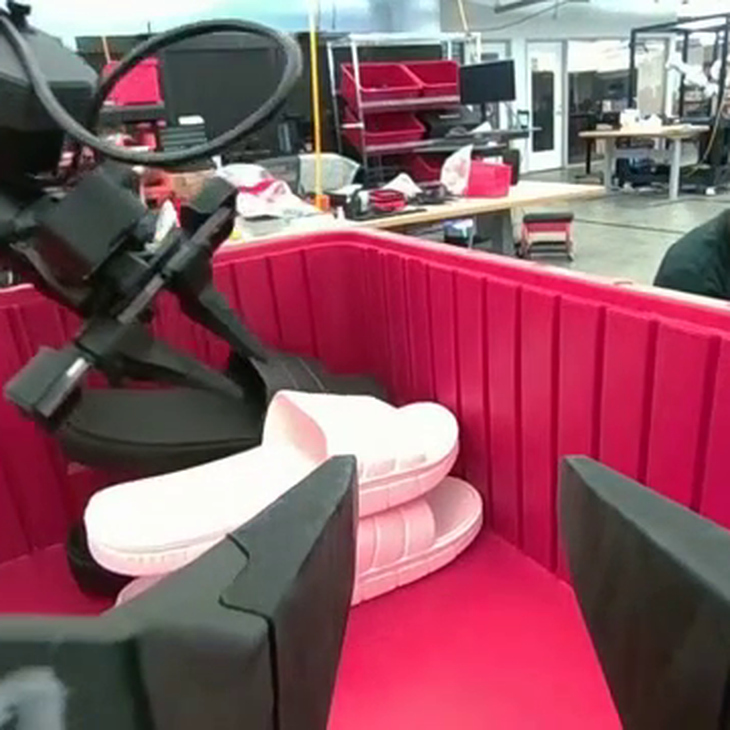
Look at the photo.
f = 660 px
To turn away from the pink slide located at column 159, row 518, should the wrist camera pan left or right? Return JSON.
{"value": "right"}
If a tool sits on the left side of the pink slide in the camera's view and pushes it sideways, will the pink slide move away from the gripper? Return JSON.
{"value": "no"}
